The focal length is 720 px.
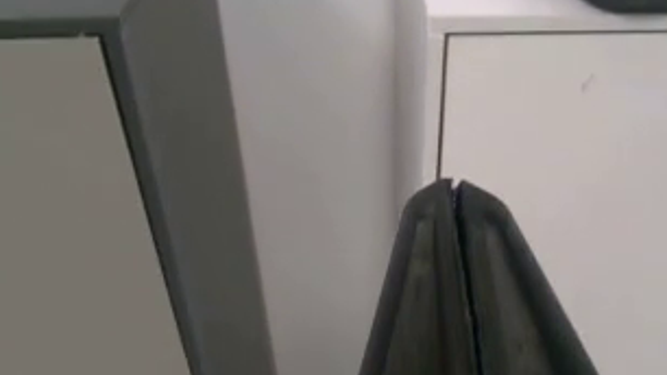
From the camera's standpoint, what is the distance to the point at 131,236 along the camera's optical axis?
1.621ft

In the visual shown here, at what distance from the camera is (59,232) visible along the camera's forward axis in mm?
491

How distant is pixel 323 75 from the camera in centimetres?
76.3

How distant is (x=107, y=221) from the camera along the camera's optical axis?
48.5 cm

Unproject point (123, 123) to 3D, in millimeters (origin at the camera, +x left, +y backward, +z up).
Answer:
(125, -443, 38)

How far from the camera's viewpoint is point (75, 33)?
1.352 feet

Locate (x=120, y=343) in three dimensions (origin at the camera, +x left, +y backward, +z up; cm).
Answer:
(16.3, -55.9, -12.1)

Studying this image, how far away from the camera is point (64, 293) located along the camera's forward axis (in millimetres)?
526

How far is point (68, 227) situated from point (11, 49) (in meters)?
0.128

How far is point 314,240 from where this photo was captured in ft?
2.987

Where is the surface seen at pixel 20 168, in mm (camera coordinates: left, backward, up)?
(192, -460, 10)

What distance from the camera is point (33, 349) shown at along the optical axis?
56.4 centimetres

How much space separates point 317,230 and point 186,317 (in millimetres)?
373

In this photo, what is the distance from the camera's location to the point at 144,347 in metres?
0.563
